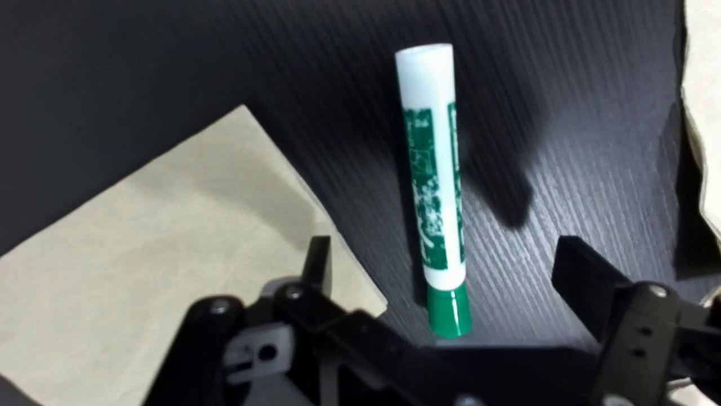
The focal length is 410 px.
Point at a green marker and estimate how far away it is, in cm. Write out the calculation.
Position in the image: (434, 188)
Edges: (413, 193), (459, 189)
Size in pixels = √((459 - 413)² + (193 - 189)²) = 46 px
Actual size ≈ 1.7 cm
Distance = focal length × actual size / size in pixels = 410 × 1.7 / 46 = 15.2 cm
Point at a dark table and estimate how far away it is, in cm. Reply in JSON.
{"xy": [597, 136], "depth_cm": 16.2}
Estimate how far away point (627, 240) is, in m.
0.182
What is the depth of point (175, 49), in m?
0.137
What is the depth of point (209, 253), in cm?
16.6
